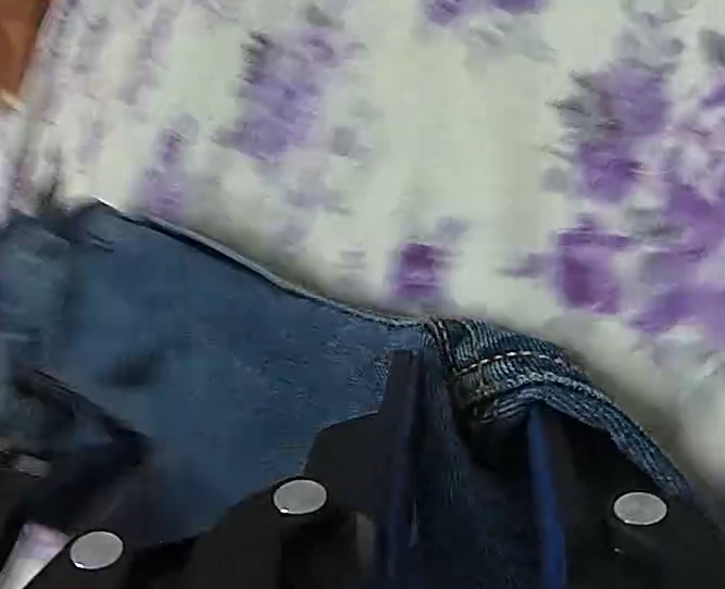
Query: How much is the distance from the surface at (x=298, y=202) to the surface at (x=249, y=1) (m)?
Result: About 0.105 m.
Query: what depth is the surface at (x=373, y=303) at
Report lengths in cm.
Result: About 17.1 cm.
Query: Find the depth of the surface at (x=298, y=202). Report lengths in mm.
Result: About 204 mm.
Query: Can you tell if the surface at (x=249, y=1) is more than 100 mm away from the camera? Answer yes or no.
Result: Yes.
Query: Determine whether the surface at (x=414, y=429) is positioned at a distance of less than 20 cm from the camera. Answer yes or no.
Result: Yes.
